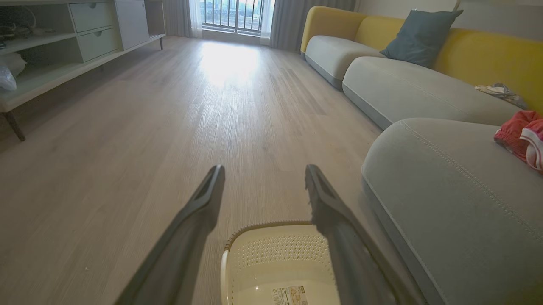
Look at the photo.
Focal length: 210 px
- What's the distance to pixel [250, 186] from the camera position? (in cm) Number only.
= 77.3
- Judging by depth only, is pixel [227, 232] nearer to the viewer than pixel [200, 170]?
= Yes.
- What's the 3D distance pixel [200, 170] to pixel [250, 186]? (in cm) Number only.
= 20.6
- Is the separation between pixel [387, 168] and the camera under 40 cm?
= No.
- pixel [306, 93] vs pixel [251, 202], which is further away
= pixel [306, 93]
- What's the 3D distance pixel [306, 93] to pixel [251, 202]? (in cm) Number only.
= 122.5
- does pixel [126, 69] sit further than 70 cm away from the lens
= Yes.
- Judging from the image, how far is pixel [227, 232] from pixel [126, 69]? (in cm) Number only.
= 166.8
